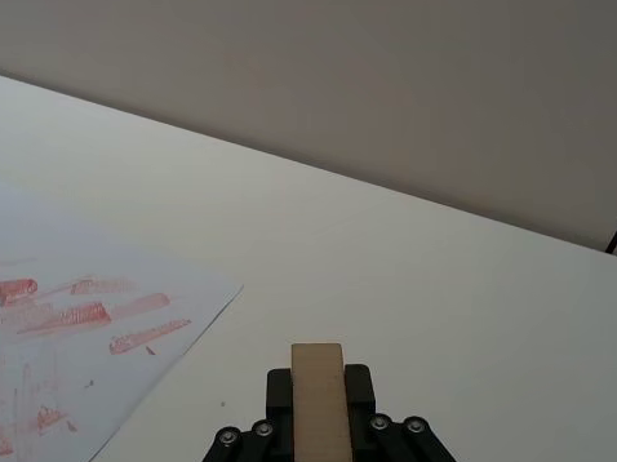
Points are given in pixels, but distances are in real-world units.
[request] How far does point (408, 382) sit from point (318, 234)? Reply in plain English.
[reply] The 3D distance between point (318, 234) and point (408, 382) comes to 12.4 cm.
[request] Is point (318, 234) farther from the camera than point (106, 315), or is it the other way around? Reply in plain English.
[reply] For point (318, 234) versus point (106, 315), the deeper object is point (318, 234).
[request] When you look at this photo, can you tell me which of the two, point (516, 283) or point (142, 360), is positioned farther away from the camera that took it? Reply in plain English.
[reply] Given point (516, 283) and point (142, 360), the farther one from the lens is point (516, 283).
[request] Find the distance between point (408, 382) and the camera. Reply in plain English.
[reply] Point (408, 382) lies at roughly 25.7 cm from the camera.
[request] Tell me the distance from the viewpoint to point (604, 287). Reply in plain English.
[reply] The camera is separated from point (604, 287) by 33.1 cm.
